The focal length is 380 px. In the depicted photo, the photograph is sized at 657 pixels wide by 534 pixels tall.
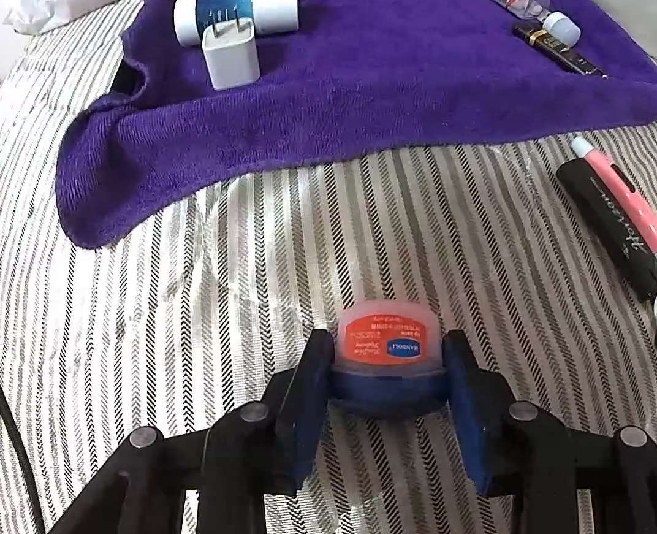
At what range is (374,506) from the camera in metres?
0.107

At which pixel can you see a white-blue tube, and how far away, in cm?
(236,5), 17.1 cm

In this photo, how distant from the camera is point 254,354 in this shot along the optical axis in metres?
0.131

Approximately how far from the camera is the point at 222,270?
145mm

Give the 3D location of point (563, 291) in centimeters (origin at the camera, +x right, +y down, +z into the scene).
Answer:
(9.8, 1.2, 13.6)

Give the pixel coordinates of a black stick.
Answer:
(561, 49)

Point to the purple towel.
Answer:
(380, 64)

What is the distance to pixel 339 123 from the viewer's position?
0.145m

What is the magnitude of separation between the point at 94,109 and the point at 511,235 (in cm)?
18.8

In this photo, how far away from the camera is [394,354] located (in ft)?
0.346

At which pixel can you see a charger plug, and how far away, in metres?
[229,55], 0.162 metres

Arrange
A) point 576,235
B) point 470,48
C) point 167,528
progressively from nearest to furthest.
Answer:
1. point 167,528
2. point 576,235
3. point 470,48

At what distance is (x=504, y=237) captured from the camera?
0.481 feet

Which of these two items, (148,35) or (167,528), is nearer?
(167,528)

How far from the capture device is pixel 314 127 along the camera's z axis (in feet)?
0.475

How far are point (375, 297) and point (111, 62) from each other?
24.7 cm

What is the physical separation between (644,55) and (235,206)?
28.3 cm

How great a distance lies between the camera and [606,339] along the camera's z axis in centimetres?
12.4

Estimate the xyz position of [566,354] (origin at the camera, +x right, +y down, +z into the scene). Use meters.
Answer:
(0.092, 0.036, 0.124)

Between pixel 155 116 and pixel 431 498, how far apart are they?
17.3cm

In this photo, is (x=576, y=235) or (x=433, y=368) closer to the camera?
(x=433, y=368)

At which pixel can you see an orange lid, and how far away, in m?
(388, 341), 0.108 m
